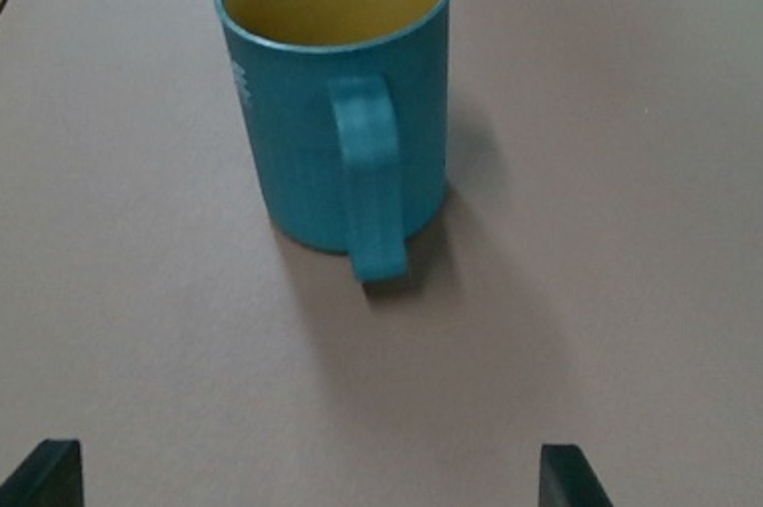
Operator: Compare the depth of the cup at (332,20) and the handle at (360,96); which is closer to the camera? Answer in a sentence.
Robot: Looking at the cup at (332,20) and the handle at (360,96), what sits nearer the lens is the handle.
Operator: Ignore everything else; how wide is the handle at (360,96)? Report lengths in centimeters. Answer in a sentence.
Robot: A grasp on the handle at (360,96) requires a jaw opening of about 1.7 centimeters.
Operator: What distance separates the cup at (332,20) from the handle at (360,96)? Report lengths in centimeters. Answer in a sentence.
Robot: Between the cup at (332,20) and the handle at (360,96), the distance is 8.3 centimeters.
